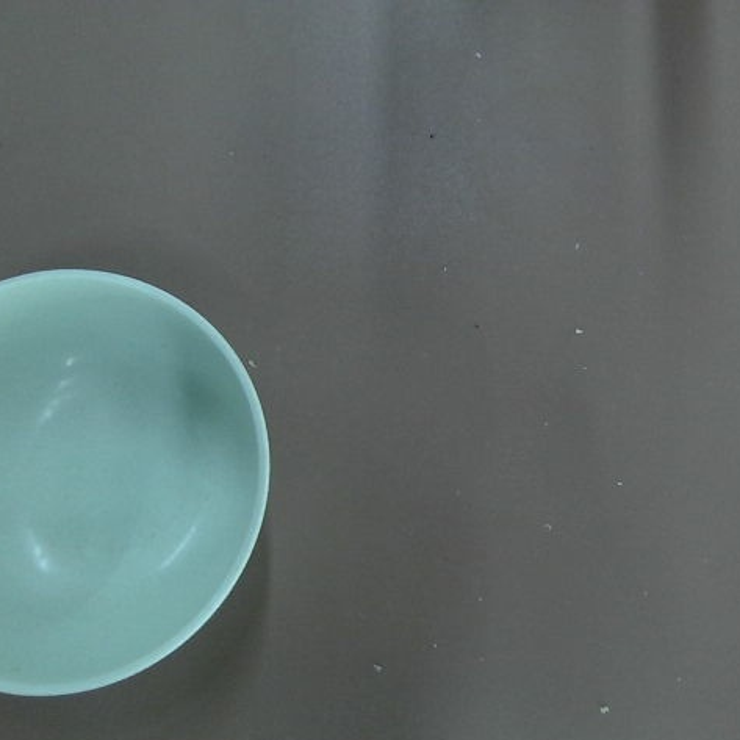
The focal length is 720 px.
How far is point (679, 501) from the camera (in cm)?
29.1
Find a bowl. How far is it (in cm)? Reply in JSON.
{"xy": [89, 445], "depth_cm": 27.8}
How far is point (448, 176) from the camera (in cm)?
30.9
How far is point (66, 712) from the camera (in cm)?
27.0
